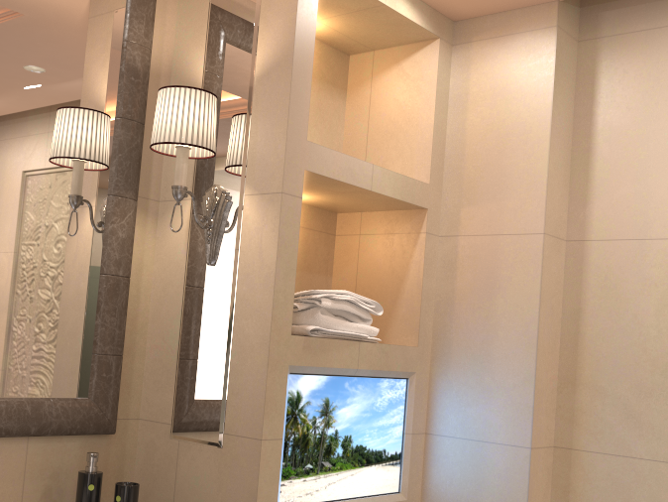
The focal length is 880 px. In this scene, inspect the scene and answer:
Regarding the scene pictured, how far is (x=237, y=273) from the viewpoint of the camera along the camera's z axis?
7.75 ft

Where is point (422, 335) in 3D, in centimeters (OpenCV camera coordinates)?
(28, 27, 280)

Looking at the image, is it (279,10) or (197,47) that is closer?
(279,10)

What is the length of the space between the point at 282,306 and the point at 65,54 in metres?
0.88

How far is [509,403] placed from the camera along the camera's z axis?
104 inches

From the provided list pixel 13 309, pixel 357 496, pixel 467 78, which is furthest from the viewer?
pixel 467 78

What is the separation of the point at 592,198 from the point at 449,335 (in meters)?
0.61

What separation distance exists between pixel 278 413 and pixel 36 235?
774 mm

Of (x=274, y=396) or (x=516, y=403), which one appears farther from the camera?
(x=516, y=403)

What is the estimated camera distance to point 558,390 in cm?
270

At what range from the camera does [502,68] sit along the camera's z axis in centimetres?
282

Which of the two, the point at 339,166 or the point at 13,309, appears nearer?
the point at 13,309

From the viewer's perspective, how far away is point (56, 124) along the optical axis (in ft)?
7.64

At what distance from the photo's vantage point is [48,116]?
231cm

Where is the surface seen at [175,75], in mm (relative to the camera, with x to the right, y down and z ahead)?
(-470, -519, 2639)

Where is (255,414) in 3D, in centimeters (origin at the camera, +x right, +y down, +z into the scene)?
(-20, 42, 225)

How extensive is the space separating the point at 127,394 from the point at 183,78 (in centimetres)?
93

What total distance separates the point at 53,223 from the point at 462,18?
148 cm

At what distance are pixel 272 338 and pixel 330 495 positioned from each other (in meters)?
0.53

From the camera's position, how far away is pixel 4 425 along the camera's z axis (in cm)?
217

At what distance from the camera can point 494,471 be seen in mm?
2634

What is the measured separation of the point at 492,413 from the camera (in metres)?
2.67

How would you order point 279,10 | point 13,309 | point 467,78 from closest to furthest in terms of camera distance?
1. point 13,309
2. point 279,10
3. point 467,78
